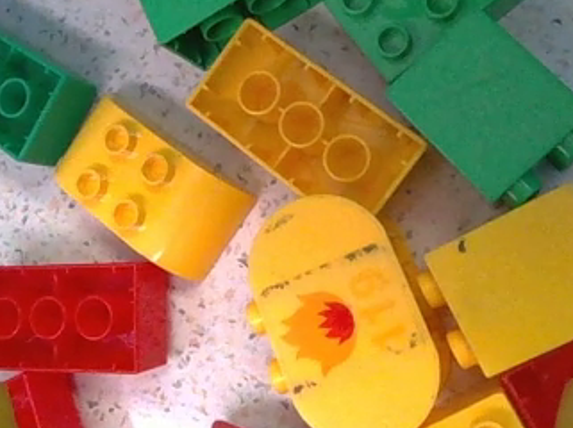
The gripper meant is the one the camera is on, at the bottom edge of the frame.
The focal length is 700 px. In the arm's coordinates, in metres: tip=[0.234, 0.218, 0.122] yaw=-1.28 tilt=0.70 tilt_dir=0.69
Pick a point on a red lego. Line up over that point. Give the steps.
Red lego: at (50, 316)
Going straight down, the gripper lands at: (386, 358)
Gap right in the picture ~ -0.103 m
Gap up in the picture ~ 0.009 m
Picture right, in the arm's axes = (cos(yaw), sin(yaw)) = (cos(-1.28), sin(-1.28)) = (0.287, -0.958)
Picture up, in the arm's axes = (-sin(yaw), cos(yaw)) = (0.958, 0.287)
Move = gap right * picture right + gap up * picture up = -0.103 * (0.287, -0.958) + 0.009 * (0.958, 0.287) = (-0.021, 0.101) m
New position = tip + move = (0.234, 0.218) + (-0.021, 0.101) = (0.213, 0.319) m
Distance to move = sqrt((-0.021)**2 + 0.101**2) = 0.103 m
Lined up to begin with (within 0.02 m)? 0.103 >= 0.02, so no
